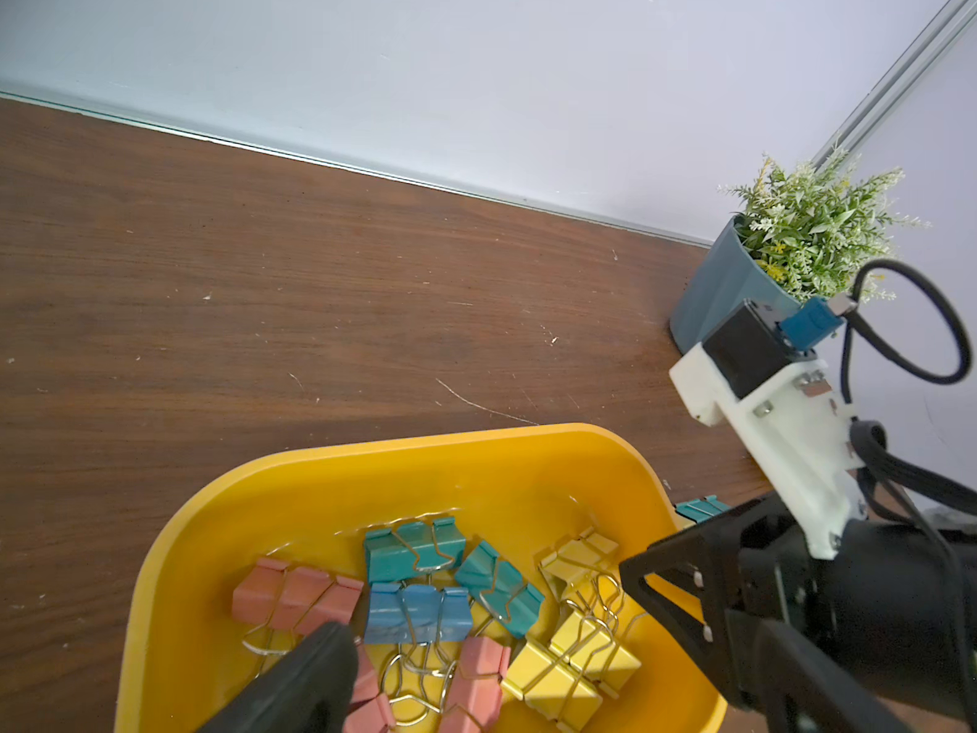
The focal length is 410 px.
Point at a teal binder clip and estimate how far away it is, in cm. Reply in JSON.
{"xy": [410, 549], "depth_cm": 23.1}
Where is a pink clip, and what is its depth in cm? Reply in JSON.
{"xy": [340, 598], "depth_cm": 20.7}
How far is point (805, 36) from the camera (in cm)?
47.3
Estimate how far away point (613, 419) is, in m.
0.373
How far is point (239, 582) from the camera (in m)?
0.201
